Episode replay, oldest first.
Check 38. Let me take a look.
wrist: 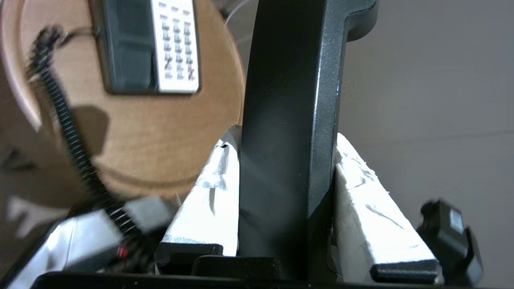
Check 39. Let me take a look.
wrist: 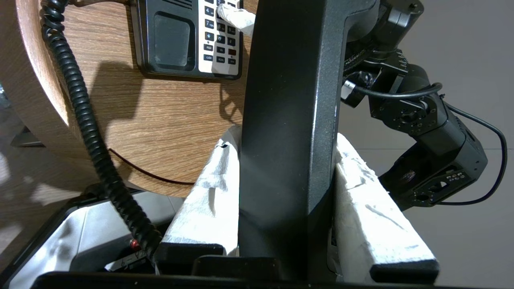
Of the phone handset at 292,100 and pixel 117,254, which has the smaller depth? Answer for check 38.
The phone handset at 292,100.

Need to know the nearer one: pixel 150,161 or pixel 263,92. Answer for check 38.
Pixel 263,92.

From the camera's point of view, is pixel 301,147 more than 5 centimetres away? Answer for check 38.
Yes.

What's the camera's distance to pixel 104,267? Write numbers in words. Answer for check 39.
Fifty-six centimetres.

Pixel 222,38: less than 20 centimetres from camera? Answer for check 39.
No.

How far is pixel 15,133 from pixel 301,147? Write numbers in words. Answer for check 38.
Forty centimetres.

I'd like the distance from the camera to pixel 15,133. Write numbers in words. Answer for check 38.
Thirty-three centimetres.

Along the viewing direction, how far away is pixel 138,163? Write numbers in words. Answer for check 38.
Forty-one centimetres.

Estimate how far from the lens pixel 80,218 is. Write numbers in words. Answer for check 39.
Fifty-three centimetres.

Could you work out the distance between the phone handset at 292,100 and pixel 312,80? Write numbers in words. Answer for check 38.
One centimetre.

